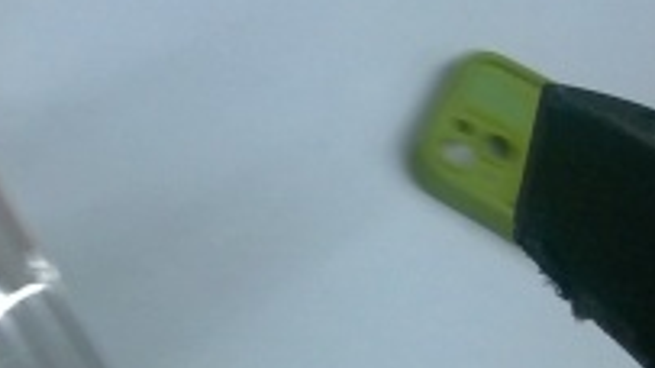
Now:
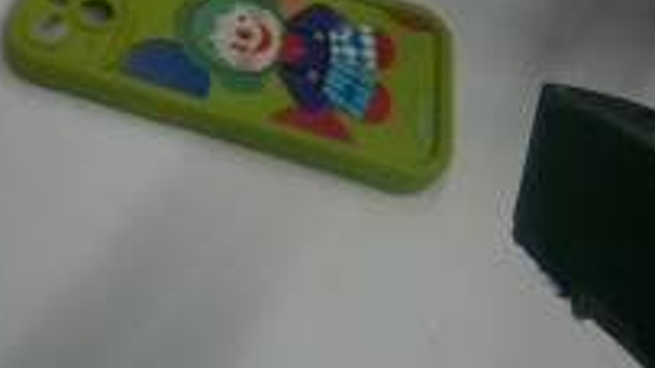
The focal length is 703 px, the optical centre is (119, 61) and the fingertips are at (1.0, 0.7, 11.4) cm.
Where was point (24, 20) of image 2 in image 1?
[433, 141]
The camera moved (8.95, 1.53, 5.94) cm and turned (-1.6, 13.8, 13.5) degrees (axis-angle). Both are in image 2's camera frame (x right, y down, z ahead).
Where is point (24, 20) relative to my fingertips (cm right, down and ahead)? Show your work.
Same point in image 1: (433, 141)
Lens distortion: small
Without the rotation = (433, 141) rotated by (1.6, -13.8, -13.5) degrees = (254, 65)
Disparity in x = 254 − 24 = 230 px
Pixels from centre = 254 − 119 = 135 px
Depth = (focal length × move right − pixels from centre × move ahead) ÷ disparity = (703 × 8.95 − 135 × 5.94) ÷ 230 = (6291.85 − 801.9) ÷ 230 = 5489.95 ÷ 230 = 23.9 cm
Right of the camera = (x − centre x) × depth ÷ focal length = (24 − 119) × 23.9 ÷ 703 = -3.2 cm
Down from the camera = (y − centre y) × depth ÷ focal length = (20 − 61) × 23.9 ÷ 703 = -1.4 cm
From the fingertips = (right, down, depth) − fingertips = (-3.2, -1.4, 23.9) − (1.0, 0.7, 11.4) = (-4.2, -2.1, 12.5) cm
Is that point where the fingertips would close? no
